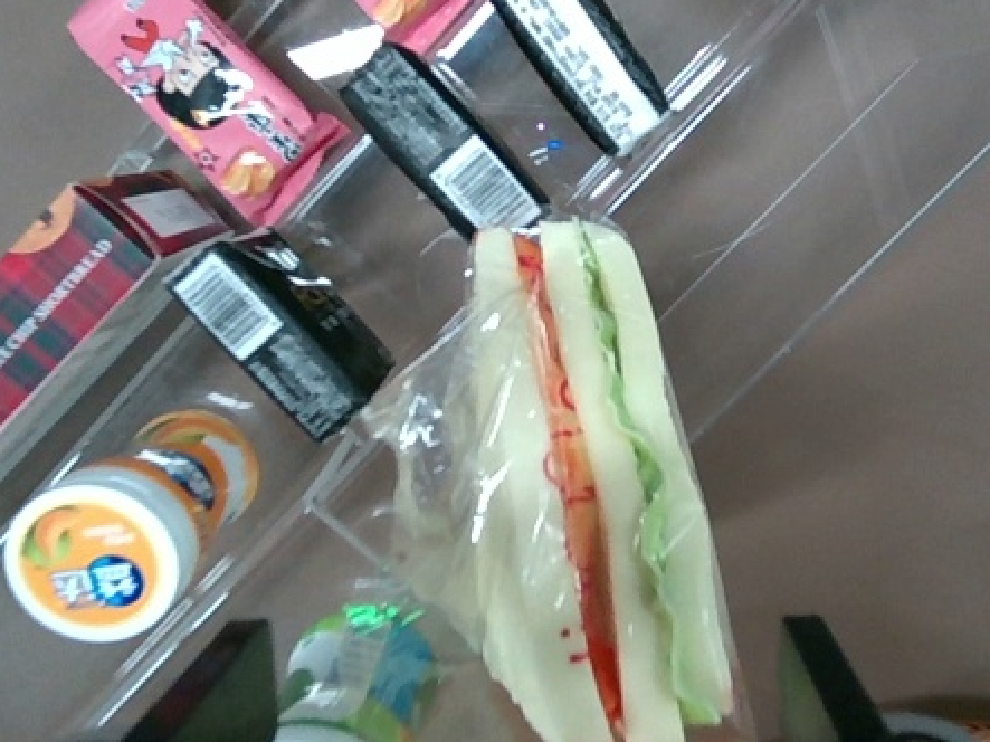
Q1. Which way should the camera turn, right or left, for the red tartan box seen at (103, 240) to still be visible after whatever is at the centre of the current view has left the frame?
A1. left

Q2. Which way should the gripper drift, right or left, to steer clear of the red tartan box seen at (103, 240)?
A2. right

